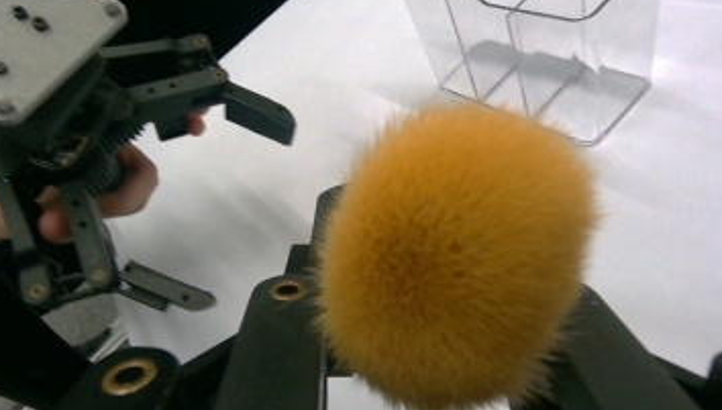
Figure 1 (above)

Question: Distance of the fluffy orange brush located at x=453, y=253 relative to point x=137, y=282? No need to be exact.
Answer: 17 centimeters

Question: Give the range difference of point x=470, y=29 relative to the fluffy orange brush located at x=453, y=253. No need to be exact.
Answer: 20 centimeters

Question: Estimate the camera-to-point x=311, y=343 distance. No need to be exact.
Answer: 7 centimeters

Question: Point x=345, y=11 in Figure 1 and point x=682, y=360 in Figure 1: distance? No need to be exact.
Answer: 41 centimeters

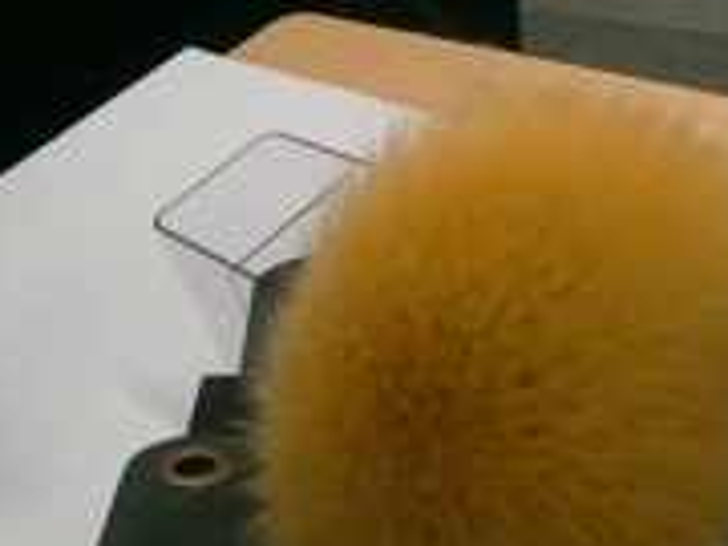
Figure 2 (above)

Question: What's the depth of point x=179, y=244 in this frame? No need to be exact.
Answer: 30 centimeters

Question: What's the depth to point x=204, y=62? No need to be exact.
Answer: 62 centimeters

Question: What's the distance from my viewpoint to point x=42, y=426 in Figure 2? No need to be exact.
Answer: 39 centimeters

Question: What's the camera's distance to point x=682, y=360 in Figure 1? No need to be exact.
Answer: 18 centimeters

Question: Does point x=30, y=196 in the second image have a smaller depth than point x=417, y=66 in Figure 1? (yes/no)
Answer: no

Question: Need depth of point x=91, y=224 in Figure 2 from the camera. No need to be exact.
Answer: 50 centimeters

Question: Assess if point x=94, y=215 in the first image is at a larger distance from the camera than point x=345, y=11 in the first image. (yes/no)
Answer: no

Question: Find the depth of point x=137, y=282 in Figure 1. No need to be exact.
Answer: 18 centimeters

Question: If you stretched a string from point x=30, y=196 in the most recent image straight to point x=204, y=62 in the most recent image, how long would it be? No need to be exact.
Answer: 16 centimeters

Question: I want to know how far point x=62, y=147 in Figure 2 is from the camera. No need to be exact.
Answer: 58 centimeters

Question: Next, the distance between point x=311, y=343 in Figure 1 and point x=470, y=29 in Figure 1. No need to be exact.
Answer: 23 centimeters

